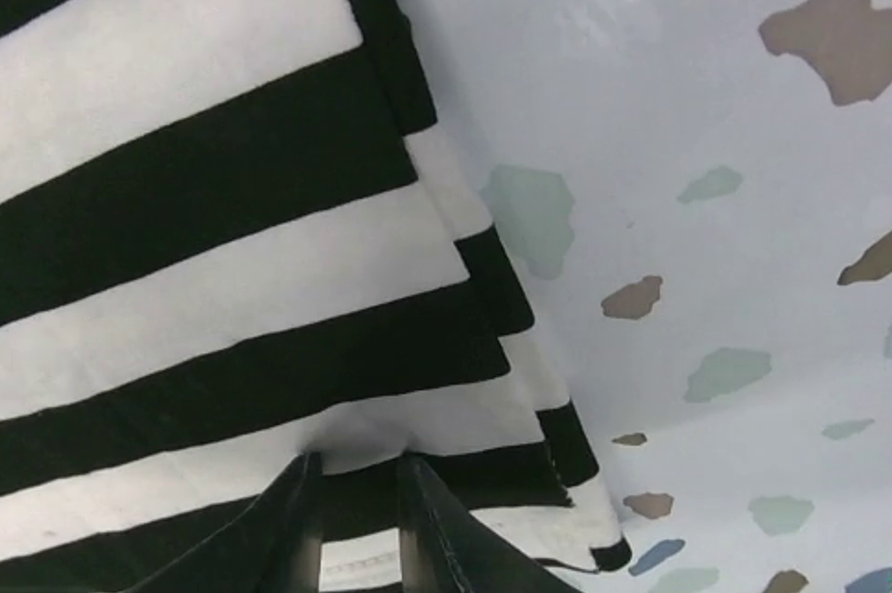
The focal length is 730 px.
### After a 2 centimeters push forward along its pointing axis, is the end effector still shy of the striped cloth at (126, 232)? Answer yes or no.
No

### right shift needed to reach the striped cloth at (126, 232)? Answer yes or no.
No

